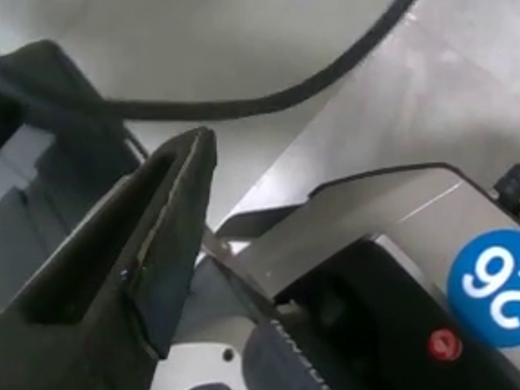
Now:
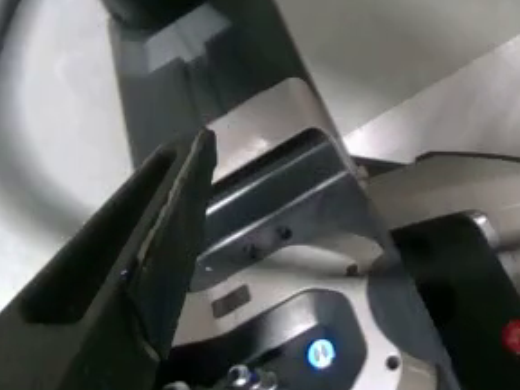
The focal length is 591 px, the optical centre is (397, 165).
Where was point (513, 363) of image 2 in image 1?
[447, 371]
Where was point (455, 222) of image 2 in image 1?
[360, 248]
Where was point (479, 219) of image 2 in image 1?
[379, 239]
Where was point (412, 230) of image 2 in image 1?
[319, 271]
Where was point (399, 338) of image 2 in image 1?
out of view
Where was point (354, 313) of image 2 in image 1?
out of view
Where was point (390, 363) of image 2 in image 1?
out of view
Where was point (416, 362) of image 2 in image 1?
out of view
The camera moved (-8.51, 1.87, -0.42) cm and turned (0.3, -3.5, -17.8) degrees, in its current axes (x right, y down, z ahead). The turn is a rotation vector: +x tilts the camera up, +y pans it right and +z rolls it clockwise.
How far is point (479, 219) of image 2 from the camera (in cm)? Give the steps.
In image 1: (379, 239)
Lens distortion: small
With the camera's turn undone = (379, 239) rotated by (-0.3, 3.5, 17.8) degrees = (392, 239)
Disparity in x = 392 - 479 = -87 px
Pixels from centre = 392 - 397 = -5 px
Depth = (focal length * move right - pixels from centre * move ahead) / disparity = (591 * (-8.51) - (-5) * (-0.42)) / (-87) = (-5029.41 - 2.1) / (-87) = -5031.51 / (-87) = 57.8 cm
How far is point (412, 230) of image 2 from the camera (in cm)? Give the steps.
In image 1: (319, 271)
Lens distortion: small
With the camera's turn undone = (319, 271) rotated by (-0.3, 3.5, 17.8) degrees = (326, 250)
Disparity in x = 326 - 412 = -86 px
Pixels from centre = 326 - 397 = -71 px
Depth = (focal length * move right - pixels from centre * move ahead) / disparity = (591 * (-8.51) - (-71) * (-0.42)) / (-86) = (-5029.41 - 29.82) / (-86) = -5059.23 / (-86) = 58.8 cm
